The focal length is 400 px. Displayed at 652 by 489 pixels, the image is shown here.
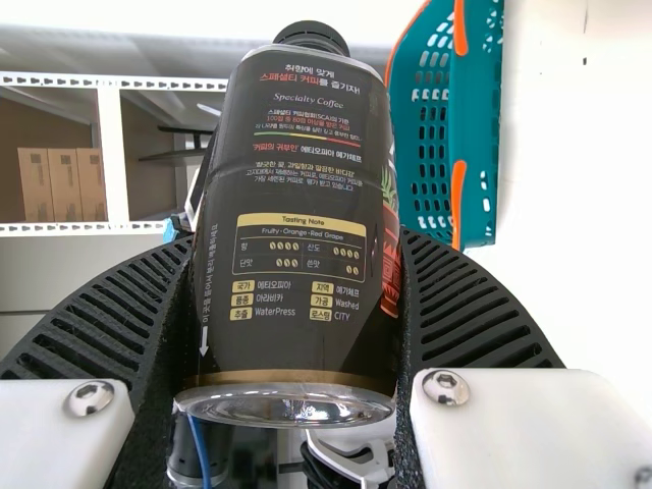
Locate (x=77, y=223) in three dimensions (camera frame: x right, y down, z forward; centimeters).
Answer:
(-64.3, -5.3, 102.3)

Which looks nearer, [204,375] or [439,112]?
[204,375]

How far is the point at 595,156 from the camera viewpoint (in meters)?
0.348

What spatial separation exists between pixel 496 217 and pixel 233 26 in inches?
31.02

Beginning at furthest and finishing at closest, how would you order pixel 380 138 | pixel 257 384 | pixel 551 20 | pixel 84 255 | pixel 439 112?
pixel 84 255
pixel 439 112
pixel 551 20
pixel 380 138
pixel 257 384

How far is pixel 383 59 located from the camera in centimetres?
117.1

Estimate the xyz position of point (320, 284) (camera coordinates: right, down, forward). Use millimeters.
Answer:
(-1, 9, 90)

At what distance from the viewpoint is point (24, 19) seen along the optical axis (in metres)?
0.898

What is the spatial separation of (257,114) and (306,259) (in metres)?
0.042

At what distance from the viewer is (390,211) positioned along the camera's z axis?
0.106 metres

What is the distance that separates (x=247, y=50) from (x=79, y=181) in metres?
0.567

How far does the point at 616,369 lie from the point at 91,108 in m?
1.414

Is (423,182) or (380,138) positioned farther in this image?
(423,182)

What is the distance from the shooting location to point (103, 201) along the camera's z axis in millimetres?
1052

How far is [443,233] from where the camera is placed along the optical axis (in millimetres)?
699

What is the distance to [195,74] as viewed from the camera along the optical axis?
129.8 cm

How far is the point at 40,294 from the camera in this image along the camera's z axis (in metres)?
2.579

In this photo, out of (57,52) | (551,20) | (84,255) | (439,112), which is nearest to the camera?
(551,20)

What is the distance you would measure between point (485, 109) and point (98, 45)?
103.5 centimetres

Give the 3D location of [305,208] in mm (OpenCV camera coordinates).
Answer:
(-5, -8, 95)

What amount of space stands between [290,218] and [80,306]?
49mm

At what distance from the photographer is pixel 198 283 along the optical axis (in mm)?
95
